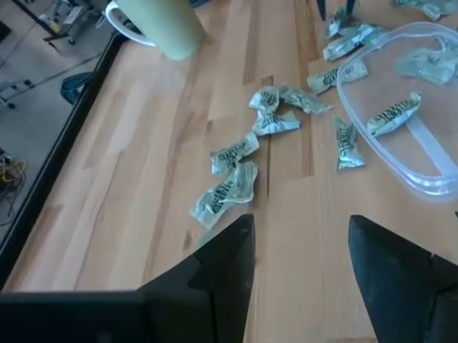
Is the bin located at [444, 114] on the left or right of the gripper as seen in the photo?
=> Hmm, right.
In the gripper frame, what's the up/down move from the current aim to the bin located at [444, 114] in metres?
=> Shift 0.017 m up to line up.
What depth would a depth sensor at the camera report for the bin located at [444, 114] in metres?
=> About 0.245 m from the camera.
